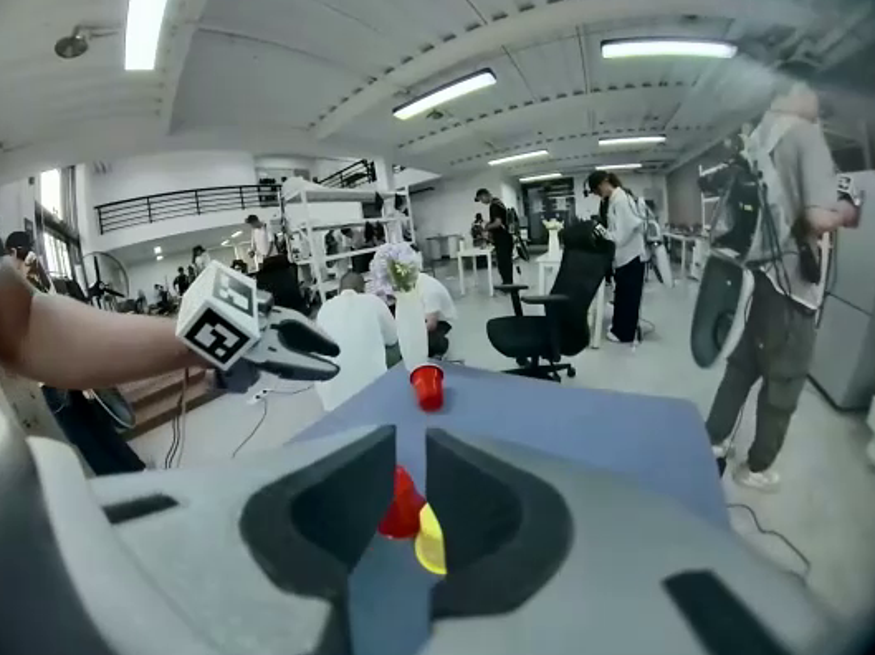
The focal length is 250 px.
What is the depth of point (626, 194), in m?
1.54
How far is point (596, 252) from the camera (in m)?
1.20
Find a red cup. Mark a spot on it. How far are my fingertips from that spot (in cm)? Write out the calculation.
Where the fingertips would meet: at (397, 425), depth ~ 10.7 cm
Red cup: at (424, 377), depth ~ 49.6 cm
Forward = object depth - fingertip depth = 49.6 - 10.7 = 38.9 cm
Right of the fingertips ~ 3.1 cm
Down from the fingertips ~ 8.8 cm
Distance = sqrt(forward**2 + right**2 + down**2) = sqrt(38.9**2 + 3.1**2 + 8.8**2) = 40.0 cm
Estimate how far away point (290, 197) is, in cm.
275.5
